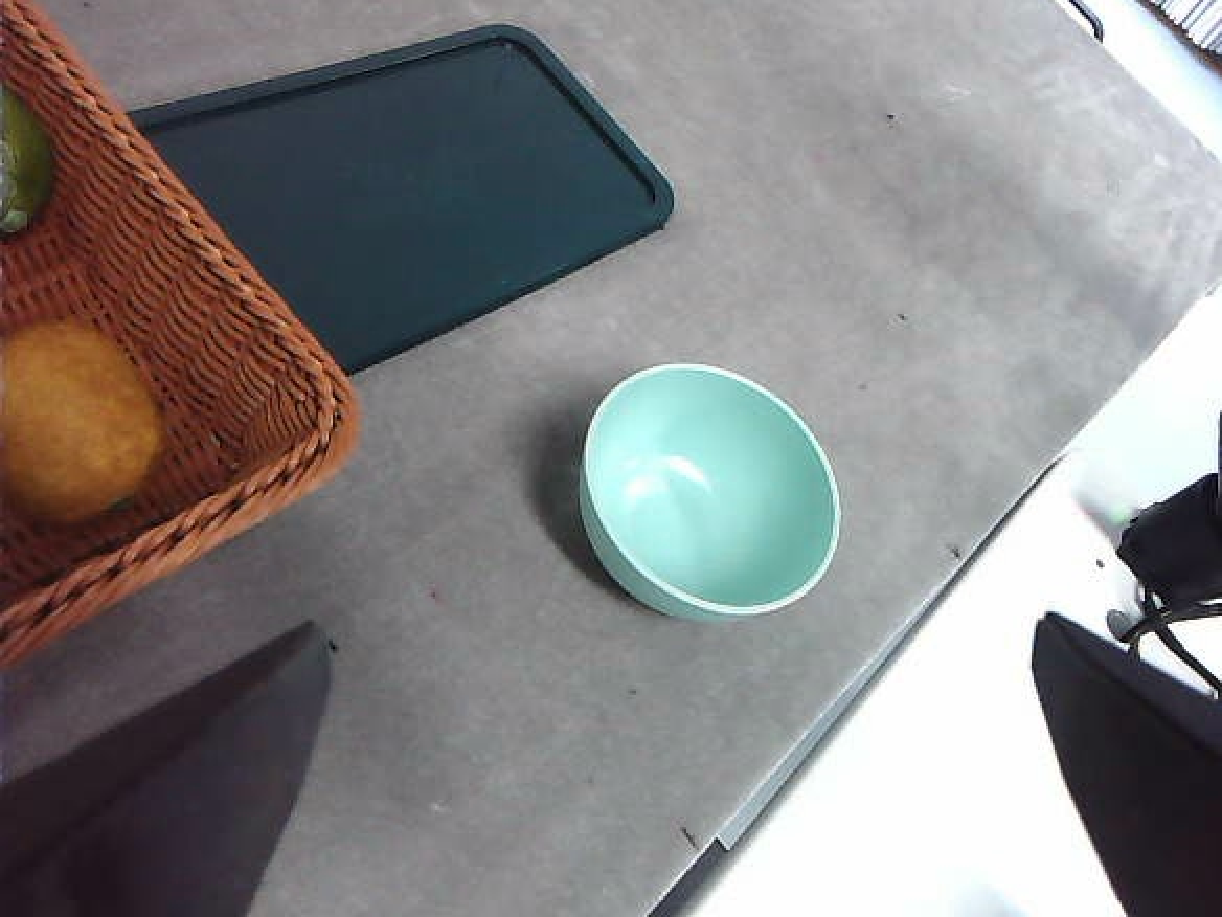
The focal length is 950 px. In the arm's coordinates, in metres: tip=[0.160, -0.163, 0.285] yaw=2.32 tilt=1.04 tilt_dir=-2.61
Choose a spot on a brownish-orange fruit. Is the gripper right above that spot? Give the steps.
Brownish-orange fruit: pixel (76, 421)
Where the gripper would land: below the picture
Error right in the picture ≈ -0.142 m
Error up in the picture ≈ 0.139 m
Picture right, in the arm's axes = (cos(yaw), sin(yaw)) = (cos(2.32), sin(2.32)) = (-0.681, 0.732)
Picture up, in the arm's axes = (-sin(yaw), cos(yaw)) = (-0.732, -0.681)
Move = error right × picture right + error up × picture up = -0.142 × (-0.681, 0.732) + 0.139 × (-0.732, -0.681) = (-0.005, -0.199) m
New position = tip + move = (0.160, -0.163) + (-0.005, -0.199) = (0.155, -0.362) m
Distance to move = √((-0.005)² + (-0.199)²) = 0.199 m
Lined up (within 0.02 m)? 0.199 ≥ 0.02, so no
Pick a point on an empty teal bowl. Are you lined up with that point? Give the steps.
Empty teal bowl: pixel (712, 495)
Where the gripper would land: below the picture
Error right in the picture ≈ 0.108 m
Error up in the picture ≈ 0.197 m
Picture right, in the arm's axes = (cos(yaw), sin(yaw)) = (cos(2.32), sin(2.32)) = (-0.681, 0.732)
Picture up, in the arm's axes = (-sin(yaw), cos(yaw)) = (-0.732, -0.681)
Move = error right × picture right + error up × picture up = 0.108 × (-0.681, 0.732) + 0.197 × (-0.732, -0.681) = (-0.218, -0.055) m
New position = tip + move = (0.160, -0.163) + (-0.218, -0.055) = (-0.058, -0.218) m
Distance to move = √((-0.218)² + (-0.055)²) = 0.225 m
Lined up (within 0.02 m)? 0.225 ≥ 0.02, so no
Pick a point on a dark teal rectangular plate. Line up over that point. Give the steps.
Dark teal rectangular plate: pixel (396, 174)
Where the gripper would land: below the picture
Error right in the picture ≈ -0.069 m
Error up in the picture ≈ 0.346 m
Picture right, in the arm's axes = (cos(yaw), sin(yaw)) = (cos(2.32), sin(2.32)) = (-0.681, 0.732)
Picture up, in the arm's axes = (-sin(yaw), cos(yaw)) = (-0.732, -0.681)
Move = error right × picture right + error up × picture up = -0.069 × (-0.681, 0.732) + 0.346 × (-0.732, -0.681) = (-0.206, -0.286) m
New position = tip + move = (0.160, -0.163) + (-0.206, -0.286) = (-0.046, -0.449) m
Distance to move = √((-0.206)² + (-0.286)²) = 0.352 m
Lined up to begin with (within 0.02 m)? 0.352 ≥ 0.02, so no
